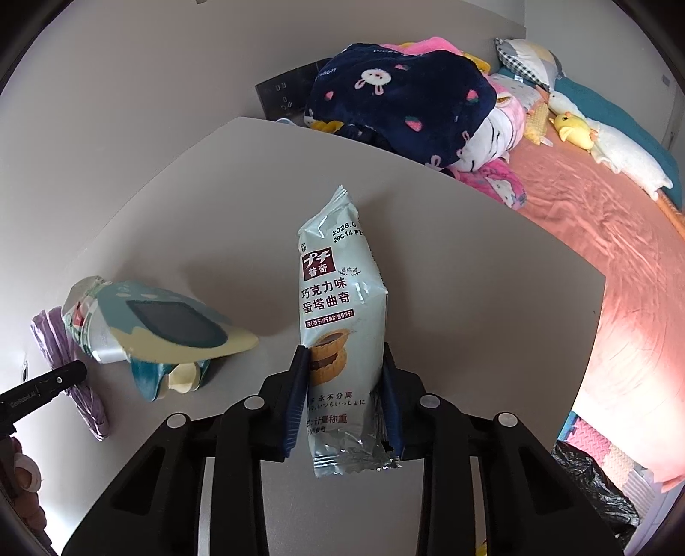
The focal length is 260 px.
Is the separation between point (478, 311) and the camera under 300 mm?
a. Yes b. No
a. Yes

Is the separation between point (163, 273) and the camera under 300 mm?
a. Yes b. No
a. Yes

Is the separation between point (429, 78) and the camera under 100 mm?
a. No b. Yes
a. No

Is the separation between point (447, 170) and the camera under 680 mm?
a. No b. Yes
b. Yes

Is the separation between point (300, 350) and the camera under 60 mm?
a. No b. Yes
a. No

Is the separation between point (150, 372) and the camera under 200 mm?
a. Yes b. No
a. Yes

